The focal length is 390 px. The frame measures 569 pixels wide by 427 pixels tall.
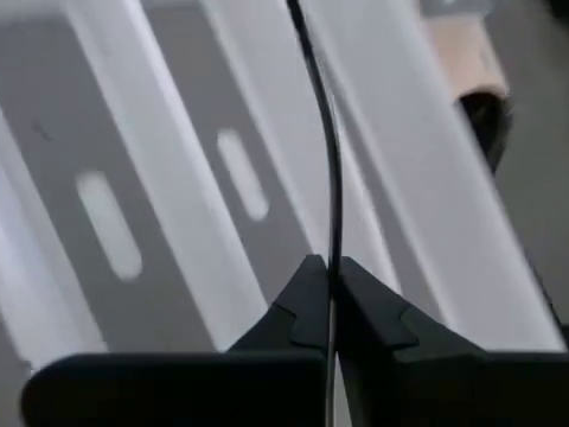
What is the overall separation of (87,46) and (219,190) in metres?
0.08

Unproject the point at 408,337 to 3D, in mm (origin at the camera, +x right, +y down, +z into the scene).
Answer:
(20, 20, 63)

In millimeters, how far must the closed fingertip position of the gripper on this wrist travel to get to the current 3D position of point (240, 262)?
63

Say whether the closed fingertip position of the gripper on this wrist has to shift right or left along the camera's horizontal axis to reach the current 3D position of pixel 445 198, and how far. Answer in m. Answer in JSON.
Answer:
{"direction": "right", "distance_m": 0.069}

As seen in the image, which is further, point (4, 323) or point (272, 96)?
point (272, 96)

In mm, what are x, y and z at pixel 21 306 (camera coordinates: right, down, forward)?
(-88, 31, 128)

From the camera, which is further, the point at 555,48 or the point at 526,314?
the point at 555,48

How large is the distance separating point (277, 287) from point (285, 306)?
0.10 metres

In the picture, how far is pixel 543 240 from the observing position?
5.675 feet

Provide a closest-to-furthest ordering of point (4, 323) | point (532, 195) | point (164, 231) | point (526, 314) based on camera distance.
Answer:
point (4, 323)
point (164, 231)
point (526, 314)
point (532, 195)

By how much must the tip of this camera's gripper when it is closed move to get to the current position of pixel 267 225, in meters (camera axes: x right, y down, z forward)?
(-0.018, -0.013, 0.061)

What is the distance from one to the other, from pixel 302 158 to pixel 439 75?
0.07 m

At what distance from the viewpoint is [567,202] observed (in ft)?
6.14

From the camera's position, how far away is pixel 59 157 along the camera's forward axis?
0.14m

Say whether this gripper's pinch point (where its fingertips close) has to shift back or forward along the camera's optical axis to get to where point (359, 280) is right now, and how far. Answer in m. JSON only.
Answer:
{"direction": "back", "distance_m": 0.022}

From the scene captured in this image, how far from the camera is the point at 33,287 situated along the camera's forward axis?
0.13 m

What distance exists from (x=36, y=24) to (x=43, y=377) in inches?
6.26

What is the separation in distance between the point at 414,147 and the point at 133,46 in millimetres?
137

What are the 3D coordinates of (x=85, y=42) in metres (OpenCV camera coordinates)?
(-0.078, -0.068, 0.151)

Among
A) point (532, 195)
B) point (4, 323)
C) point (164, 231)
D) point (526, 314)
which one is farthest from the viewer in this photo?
point (532, 195)

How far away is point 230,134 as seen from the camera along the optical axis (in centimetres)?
17.0

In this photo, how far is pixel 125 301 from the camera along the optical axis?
5.64 inches

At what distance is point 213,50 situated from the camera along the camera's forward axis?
17.4cm

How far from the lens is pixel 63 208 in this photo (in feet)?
0.46

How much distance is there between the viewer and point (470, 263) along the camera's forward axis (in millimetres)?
193

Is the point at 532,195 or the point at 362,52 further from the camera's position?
the point at 532,195

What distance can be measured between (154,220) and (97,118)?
0.04 metres
